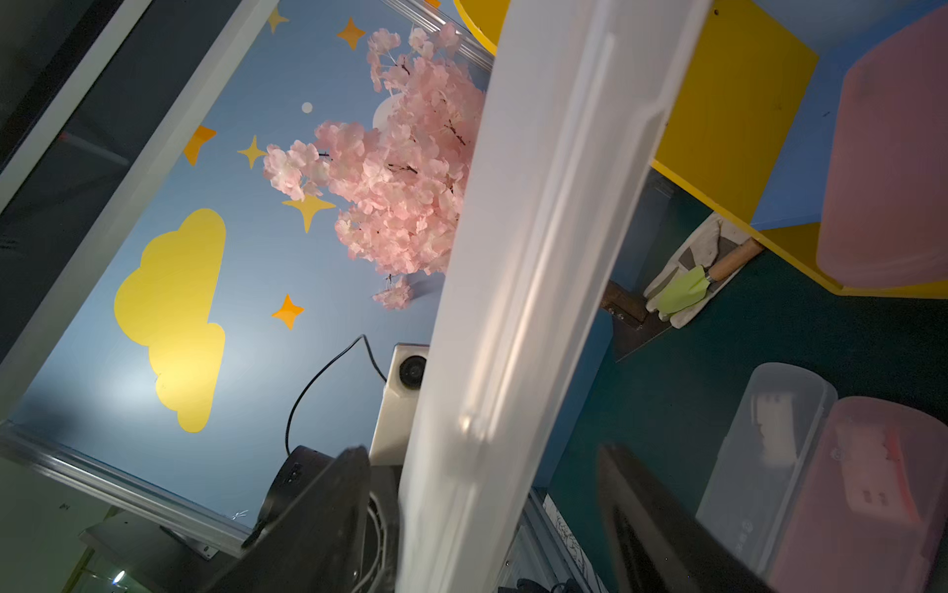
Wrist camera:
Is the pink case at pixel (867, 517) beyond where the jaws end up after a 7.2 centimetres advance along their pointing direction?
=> yes
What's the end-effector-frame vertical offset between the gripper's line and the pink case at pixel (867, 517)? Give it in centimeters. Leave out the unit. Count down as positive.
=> 19.5
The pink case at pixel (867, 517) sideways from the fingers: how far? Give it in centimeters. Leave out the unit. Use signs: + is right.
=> 31.3
